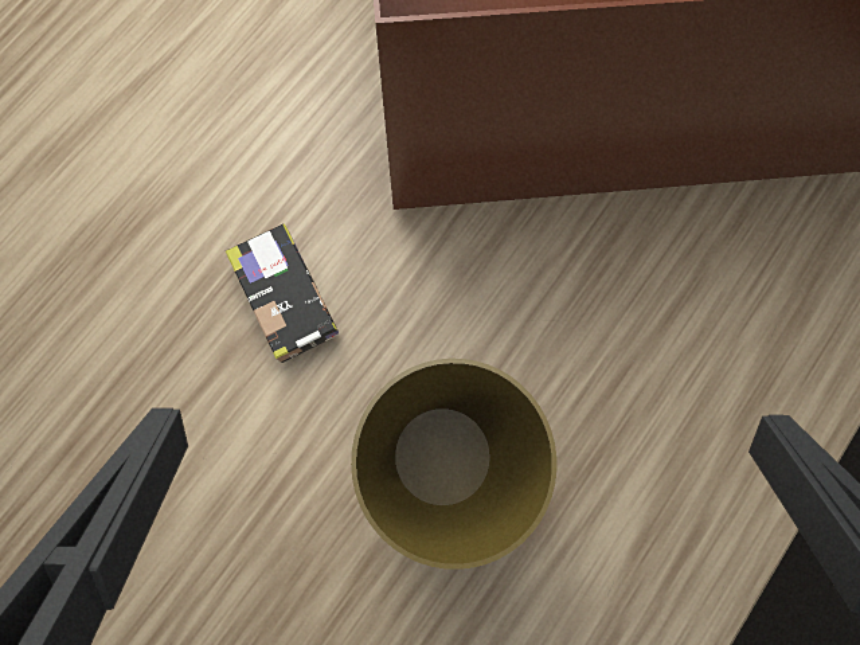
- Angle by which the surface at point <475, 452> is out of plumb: 90°
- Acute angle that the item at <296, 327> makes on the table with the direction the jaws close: 62°
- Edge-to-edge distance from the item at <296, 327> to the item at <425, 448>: 5.4 cm
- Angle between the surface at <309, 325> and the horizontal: 0°
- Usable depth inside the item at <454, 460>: 9.9 cm
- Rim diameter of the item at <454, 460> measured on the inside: 6.8 cm
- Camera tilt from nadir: 11°
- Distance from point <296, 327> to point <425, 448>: 8.9 cm
